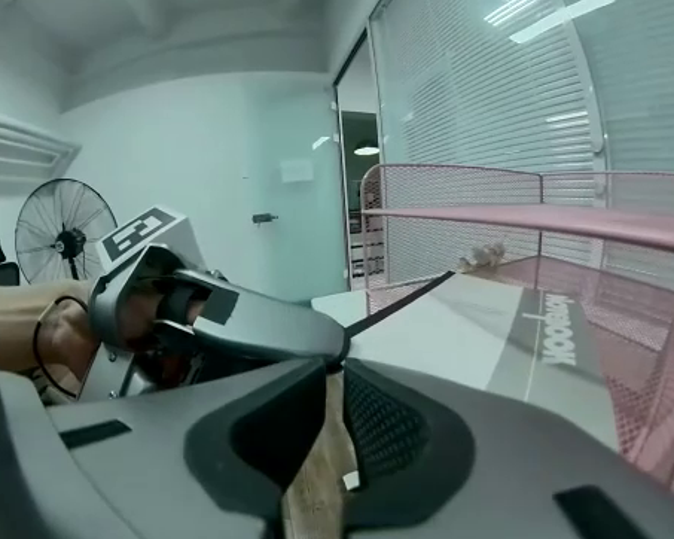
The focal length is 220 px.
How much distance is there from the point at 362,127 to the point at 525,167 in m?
2.423

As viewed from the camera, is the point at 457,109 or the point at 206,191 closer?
the point at 457,109

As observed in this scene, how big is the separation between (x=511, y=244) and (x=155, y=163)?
2581mm

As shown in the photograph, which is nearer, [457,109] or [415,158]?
[457,109]

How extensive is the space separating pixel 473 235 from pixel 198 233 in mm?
2088

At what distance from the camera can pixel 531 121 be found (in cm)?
44.3

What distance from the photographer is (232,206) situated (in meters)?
1.865

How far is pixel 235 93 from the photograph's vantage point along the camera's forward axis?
63.92 inches

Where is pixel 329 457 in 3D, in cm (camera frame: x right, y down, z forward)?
(-3.4, 86.5, 87.8)

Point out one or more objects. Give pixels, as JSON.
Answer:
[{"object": "notebook", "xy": [515, 338]}]

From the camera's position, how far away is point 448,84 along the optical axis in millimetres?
677

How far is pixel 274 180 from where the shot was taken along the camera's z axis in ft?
6.270

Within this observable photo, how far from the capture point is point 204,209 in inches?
71.18

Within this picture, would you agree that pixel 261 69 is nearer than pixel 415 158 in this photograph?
No

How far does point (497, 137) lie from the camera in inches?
22.47

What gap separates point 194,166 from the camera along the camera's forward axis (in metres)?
1.694

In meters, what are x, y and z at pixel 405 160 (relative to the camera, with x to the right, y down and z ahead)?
(0.363, -0.575, 1.077)

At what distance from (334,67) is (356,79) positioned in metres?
0.250
